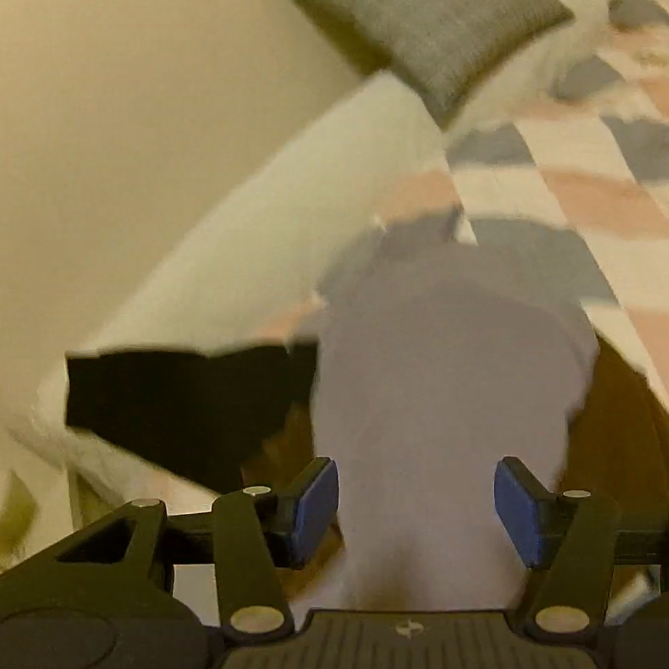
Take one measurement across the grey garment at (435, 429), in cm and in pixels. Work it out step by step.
True size ≈ 15.8 cm
Endpoints: (312, 415), (566, 445)
Size in the image = √((566 − 312)² + (445 − 415)²) = 256 px
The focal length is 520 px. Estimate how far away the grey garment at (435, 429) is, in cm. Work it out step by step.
Depth = focal length × true size / size in the image = 520 × 15.8 / 256 = 32.1 cm
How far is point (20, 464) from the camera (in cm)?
75.2
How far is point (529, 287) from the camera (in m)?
0.386
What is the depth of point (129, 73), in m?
0.662
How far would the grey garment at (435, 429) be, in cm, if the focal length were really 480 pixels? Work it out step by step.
Depth = focal length × true size / size in the image = 480 × 15.8 / 256 = 29.6 cm
